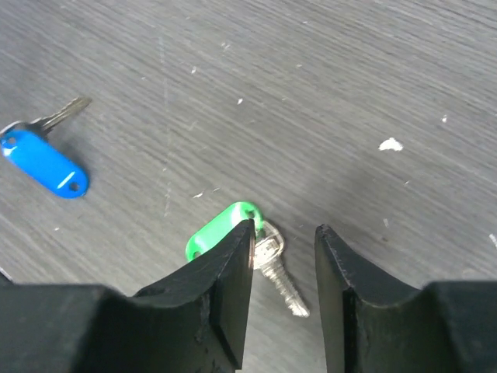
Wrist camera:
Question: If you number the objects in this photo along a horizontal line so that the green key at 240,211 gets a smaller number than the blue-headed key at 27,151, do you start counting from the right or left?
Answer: Right.

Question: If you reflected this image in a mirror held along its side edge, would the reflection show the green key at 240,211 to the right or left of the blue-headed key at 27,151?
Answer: Left.

